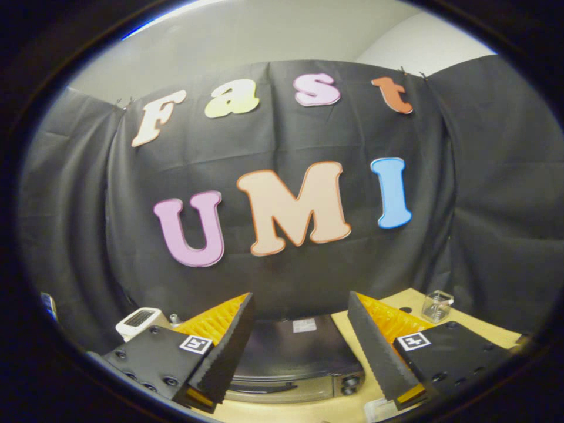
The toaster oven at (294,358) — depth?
24.0 cm
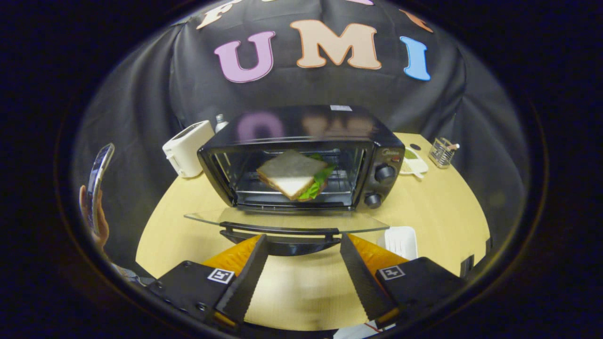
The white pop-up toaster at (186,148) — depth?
39.0 cm
